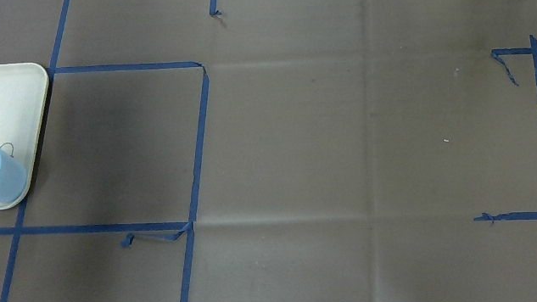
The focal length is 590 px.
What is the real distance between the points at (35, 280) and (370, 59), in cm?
53.9
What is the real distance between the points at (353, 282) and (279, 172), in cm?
17.6
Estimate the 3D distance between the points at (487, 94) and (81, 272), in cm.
60.0
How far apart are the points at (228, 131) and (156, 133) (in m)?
0.106
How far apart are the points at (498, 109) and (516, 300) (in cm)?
25.2
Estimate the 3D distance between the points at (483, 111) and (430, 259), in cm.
21.7
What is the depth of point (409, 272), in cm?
75.2
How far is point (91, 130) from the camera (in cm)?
86.3
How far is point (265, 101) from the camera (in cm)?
86.8
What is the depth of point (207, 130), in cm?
85.1
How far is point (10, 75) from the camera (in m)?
0.903
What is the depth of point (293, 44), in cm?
90.0
